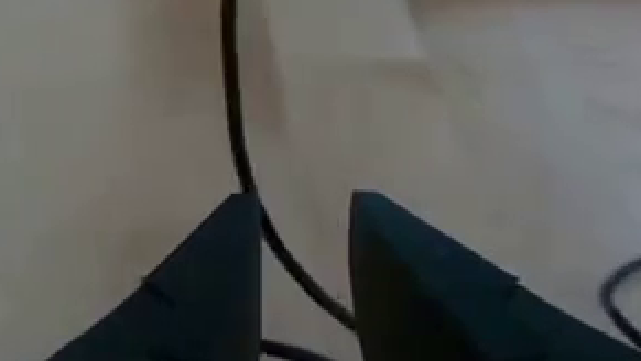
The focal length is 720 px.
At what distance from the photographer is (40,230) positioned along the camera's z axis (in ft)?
0.490

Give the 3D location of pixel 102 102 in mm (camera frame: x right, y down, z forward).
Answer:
(-55, -20, 174)

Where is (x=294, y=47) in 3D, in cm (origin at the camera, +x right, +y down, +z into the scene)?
(-0.8, -3.7, 19.8)

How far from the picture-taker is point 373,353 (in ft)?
0.315

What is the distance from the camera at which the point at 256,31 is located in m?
0.199

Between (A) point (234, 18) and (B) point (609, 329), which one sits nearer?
(B) point (609, 329)

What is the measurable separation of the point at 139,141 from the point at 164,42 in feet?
0.119

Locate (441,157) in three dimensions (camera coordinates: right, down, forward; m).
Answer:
(0.029, -0.006, 0.182)

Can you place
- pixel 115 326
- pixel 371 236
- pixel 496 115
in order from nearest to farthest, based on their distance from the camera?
pixel 115 326, pixel 371 236, pixel 496 115

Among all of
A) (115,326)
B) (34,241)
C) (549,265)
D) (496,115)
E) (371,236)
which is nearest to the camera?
(115,326)

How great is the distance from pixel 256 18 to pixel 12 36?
0.068 meters

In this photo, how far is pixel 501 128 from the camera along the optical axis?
0.192m

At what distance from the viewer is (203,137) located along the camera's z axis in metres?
0.173

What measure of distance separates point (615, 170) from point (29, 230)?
142mm

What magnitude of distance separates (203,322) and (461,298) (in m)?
0.026

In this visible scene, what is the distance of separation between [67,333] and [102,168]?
0.041 meters

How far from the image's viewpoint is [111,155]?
0.541 ft

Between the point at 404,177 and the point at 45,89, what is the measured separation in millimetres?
92

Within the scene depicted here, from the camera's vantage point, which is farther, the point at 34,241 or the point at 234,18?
the point at 234,18

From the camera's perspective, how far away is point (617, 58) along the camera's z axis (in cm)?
21.9

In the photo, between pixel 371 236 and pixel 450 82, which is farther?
pixel 450 82

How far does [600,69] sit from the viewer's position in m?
0.214

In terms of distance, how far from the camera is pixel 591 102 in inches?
8.04
